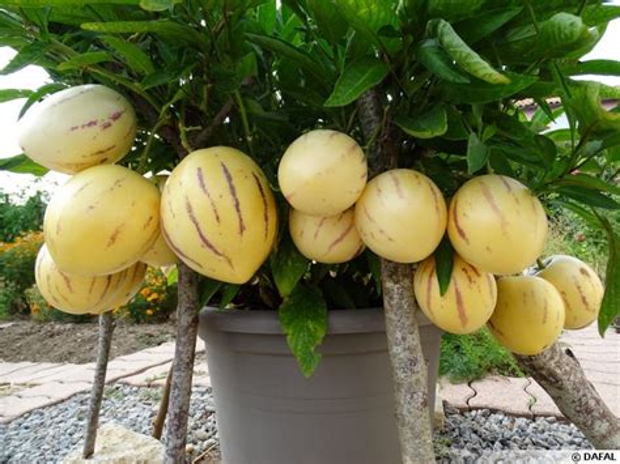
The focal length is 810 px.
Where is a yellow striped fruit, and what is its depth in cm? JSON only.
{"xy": [220, 215], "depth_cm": 70.6}
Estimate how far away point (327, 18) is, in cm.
71.4
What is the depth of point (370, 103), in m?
0.746
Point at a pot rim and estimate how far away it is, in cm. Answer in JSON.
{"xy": [274, 324], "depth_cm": 88.2}
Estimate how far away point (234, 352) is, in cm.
93.6
